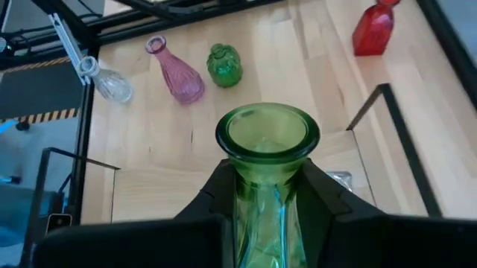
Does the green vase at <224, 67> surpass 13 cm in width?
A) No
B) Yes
A
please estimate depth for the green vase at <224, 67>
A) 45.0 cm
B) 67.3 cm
A
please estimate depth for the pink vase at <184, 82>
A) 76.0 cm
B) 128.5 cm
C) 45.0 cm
C
